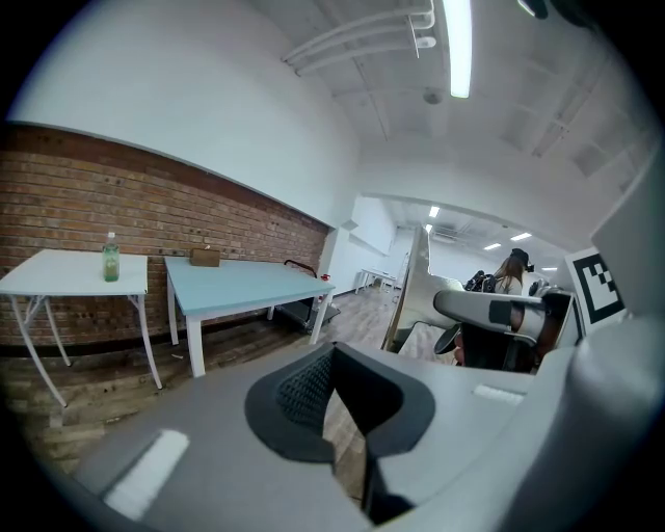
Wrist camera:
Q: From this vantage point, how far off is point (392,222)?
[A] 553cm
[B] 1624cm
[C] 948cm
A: A
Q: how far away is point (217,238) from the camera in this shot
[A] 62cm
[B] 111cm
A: B
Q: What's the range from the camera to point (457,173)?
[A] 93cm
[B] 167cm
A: B
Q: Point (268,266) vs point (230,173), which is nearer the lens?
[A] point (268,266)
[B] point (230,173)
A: B
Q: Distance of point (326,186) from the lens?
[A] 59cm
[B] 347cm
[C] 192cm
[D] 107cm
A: C
